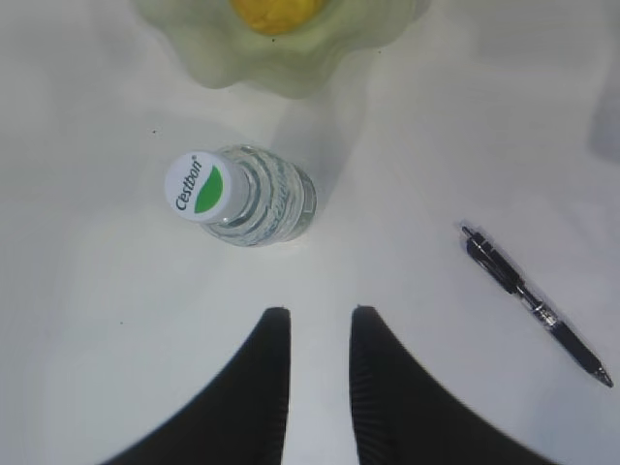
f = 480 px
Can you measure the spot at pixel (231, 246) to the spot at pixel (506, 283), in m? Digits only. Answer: 0.212
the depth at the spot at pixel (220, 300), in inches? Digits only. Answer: 15.4
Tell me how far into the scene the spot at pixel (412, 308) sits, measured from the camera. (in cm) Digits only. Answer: 36.4
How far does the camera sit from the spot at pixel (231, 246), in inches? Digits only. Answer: 15.3
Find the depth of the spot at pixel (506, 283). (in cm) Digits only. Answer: 34.6
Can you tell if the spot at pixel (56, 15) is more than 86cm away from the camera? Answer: nope
